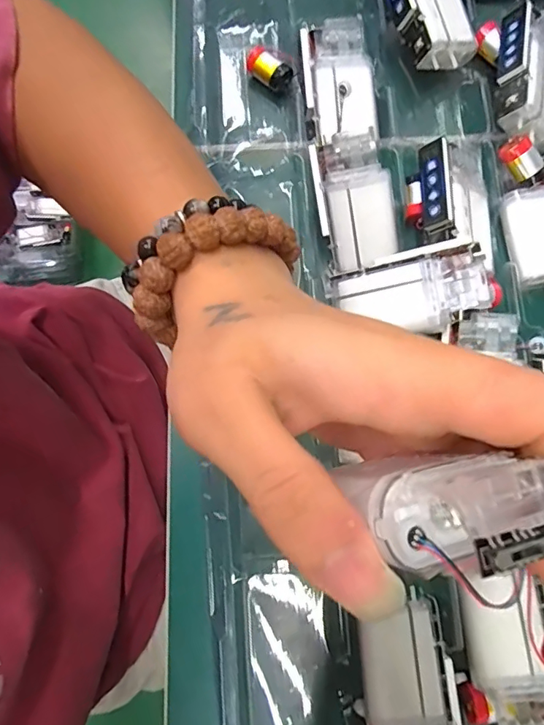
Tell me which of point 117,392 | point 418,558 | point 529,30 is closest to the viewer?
point 418,558

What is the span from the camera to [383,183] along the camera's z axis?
0.27 metres

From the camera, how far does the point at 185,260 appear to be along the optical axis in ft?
0.56

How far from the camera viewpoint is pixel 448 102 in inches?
13.30

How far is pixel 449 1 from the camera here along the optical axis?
28.7 cm

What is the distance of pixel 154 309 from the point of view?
0.18m

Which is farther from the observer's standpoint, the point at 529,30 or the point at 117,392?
the point at 117,392

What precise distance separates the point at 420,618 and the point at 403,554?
0.571ft

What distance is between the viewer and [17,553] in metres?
0.29

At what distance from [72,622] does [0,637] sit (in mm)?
87

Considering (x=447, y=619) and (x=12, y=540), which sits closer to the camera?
(x=447, y=619)

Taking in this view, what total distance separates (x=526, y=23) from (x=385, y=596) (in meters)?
0.32

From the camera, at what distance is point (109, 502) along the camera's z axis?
40.2cm

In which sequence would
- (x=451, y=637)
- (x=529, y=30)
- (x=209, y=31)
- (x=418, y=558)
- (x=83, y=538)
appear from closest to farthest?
(x=418, y=558) → (x=451, y=637) → (x=529, y=30) → (x=209, y=31) → (x=83, y=538)

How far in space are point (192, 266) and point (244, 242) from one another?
0.072ft

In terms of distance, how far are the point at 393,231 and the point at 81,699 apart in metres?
0.36

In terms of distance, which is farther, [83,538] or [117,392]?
[117,392]

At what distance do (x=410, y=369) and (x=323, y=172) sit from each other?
185mm

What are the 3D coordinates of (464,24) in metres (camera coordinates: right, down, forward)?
(0.112, -0.197, 0.285)

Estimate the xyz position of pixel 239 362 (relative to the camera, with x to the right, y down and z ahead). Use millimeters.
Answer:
(-9, 0, 133)

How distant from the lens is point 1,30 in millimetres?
210

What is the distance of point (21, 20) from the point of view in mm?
221

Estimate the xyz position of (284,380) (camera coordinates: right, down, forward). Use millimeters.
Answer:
(3, 5, 131)
